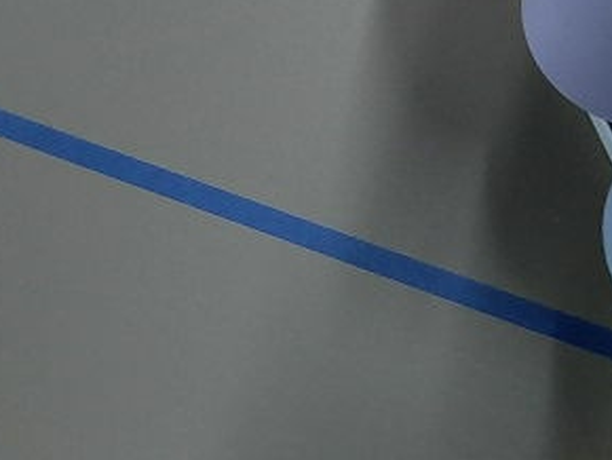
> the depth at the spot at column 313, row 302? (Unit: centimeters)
36.5 centimeters.
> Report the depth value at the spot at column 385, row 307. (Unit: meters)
0.360 meters.
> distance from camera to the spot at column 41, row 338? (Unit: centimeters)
38.1 centimeters.
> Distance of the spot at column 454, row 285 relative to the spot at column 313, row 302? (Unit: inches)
2.1 inches.
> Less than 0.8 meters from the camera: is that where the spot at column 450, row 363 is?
Yes.
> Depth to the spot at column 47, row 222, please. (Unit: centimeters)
38.9 centimeters.
